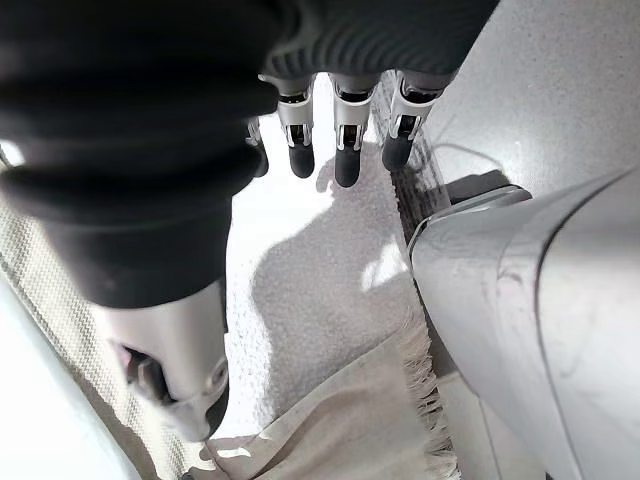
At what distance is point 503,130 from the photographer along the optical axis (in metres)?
0.569

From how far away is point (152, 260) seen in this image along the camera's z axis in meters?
0.121

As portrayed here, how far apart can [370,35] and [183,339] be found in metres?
0.151

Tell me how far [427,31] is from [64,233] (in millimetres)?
153

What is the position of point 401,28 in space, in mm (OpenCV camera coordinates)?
(36, -84, 117)

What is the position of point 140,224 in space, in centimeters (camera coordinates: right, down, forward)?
(-5.8, -1.1, 11.1)

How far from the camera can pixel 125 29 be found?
8.6 cm

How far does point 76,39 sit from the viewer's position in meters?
0.083

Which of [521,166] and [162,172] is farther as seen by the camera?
[521,166]

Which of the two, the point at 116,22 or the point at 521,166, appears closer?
the point at 116,22

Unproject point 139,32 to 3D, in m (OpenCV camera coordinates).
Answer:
(-0.045, -0.061, 0.087)

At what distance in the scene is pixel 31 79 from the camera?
0.281ft

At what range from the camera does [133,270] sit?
12.2cm

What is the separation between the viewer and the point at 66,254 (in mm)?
118

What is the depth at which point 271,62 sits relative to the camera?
0.126 m

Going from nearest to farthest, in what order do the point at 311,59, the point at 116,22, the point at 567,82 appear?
the point at 116,22 < the point at 311,59 < the point at 567,82

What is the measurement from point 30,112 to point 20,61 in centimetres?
1.3

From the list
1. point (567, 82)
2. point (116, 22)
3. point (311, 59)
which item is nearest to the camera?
point (116, 22)

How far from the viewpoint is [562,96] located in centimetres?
56.4

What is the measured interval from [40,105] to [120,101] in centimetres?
2.2

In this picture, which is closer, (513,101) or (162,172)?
(162,172)

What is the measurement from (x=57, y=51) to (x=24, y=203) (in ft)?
0.170
